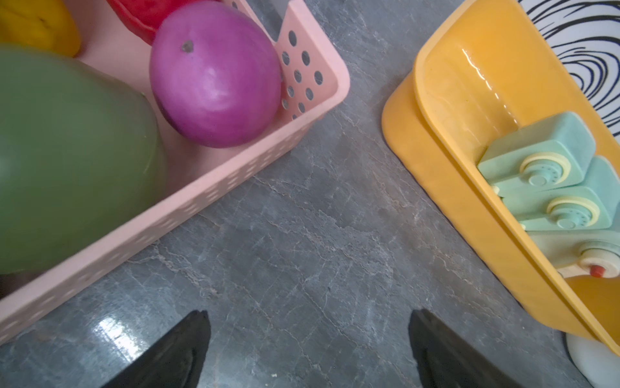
Q1. please estimate depth for the spot at pixel column 483, row 19
A) 14.2cm B) 3.7cm C) 27.9cm D) 7.2cm
A1. C

Q2. depth from camera for the spot at pixel column 375, row 359
A) 36.7cm B) 19.5cm
A2. B

Q3. Which one is more in the foreground, the spot at pixel column 411, row 32 or the spot at pixel column 52, row 175?
A) the spot at pixel column 52, row 175 B) the spot at pixel column 411, row 32
A3. A

Q4. Distance of the spot at pixel column 301, row 251 from camera < 10cm?
A) No B) Yes
A4. A

Q5. How far into the scene is the spot at pixel column 236, row 335, counting from the camera?
A) 9.1cm B) 16.2cm
A5. B

Q6. What distance is there between the spot at pixel column 411, row 32 and the spot at pixel column 236, row 335?
A) 38.9cm B) 18.2cm
A6. A

